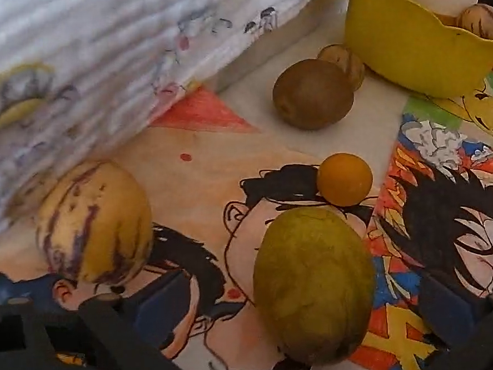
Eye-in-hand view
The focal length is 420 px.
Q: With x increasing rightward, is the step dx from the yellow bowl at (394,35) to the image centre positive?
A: no
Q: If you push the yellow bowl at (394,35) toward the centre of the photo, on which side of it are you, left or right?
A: right
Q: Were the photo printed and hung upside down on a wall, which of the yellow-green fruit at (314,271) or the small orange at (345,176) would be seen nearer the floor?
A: the small orange
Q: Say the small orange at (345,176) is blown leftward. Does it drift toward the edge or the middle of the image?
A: the middle
